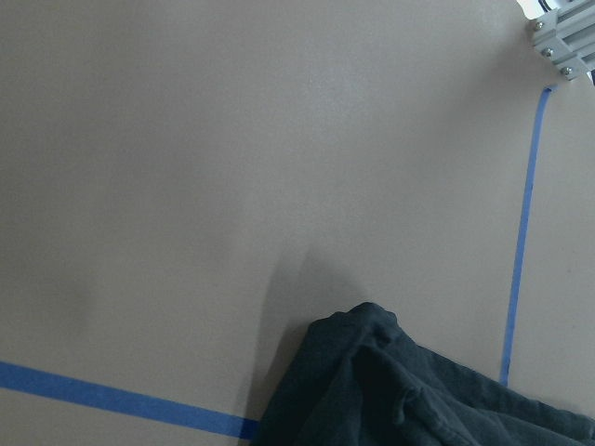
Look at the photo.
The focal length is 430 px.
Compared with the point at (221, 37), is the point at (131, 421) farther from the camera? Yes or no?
no
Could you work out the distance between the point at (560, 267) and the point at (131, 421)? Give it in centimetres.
Close to 37.0 cm.
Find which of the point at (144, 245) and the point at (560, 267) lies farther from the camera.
The point at (560, 267) is the more distant one.
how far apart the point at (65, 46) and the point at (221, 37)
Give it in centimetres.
They're about 8.4 cm apart.
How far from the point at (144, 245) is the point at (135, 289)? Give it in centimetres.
Estimated: 2.2 cm.
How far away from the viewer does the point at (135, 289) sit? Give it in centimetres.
The camera is 21.2 cm from the point at (135, 289).
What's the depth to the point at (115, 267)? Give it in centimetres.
Around 20.9 cm.
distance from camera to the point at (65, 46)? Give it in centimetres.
I'd say 20.9 cm.
